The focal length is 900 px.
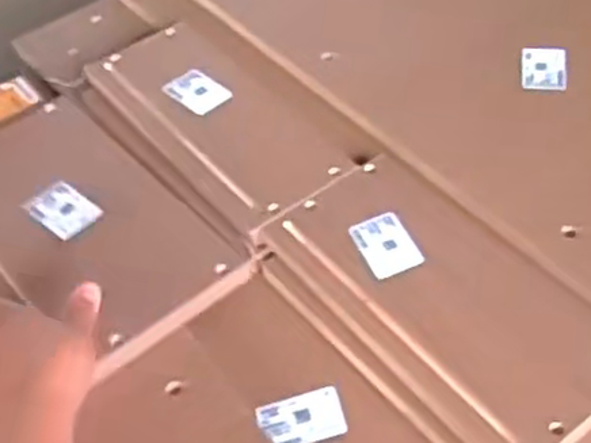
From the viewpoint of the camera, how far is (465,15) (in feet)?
2.93

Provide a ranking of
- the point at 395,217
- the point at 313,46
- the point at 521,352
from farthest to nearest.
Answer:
the point at 313,46
the point at 395,217
the point at 521,352

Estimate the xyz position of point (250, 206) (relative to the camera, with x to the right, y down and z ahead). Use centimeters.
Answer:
(-3.7, -1.2, 75.9)

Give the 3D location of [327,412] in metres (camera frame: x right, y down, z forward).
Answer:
(0.023, 0.138, 0.657)

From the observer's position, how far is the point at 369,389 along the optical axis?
65.5 cm

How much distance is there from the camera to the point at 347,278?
0.69m

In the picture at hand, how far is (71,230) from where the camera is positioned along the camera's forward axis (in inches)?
30.10

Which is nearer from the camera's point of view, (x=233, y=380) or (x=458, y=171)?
(x=233, y=380)

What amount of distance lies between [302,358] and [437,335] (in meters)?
0.10

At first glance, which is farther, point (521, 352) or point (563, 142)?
point (563, 142)

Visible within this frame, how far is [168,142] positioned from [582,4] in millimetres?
428

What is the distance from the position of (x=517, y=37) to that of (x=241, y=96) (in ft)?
0.89

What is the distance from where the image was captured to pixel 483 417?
0.60m

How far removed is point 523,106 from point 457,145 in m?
0.08

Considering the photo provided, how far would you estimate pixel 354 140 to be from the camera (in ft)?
2.59

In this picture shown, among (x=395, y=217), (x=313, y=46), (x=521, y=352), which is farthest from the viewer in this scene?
(x=313, y=46)

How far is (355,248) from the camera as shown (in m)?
0.71

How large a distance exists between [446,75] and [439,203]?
167mm

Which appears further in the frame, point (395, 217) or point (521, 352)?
point (395, 217)

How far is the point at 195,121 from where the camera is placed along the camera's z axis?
0.84 m

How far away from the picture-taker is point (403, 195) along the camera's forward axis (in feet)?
2.42

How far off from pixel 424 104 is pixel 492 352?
269 millimetres

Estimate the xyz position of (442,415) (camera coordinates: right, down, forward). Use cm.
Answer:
(10.1, 13.4, 61.9)
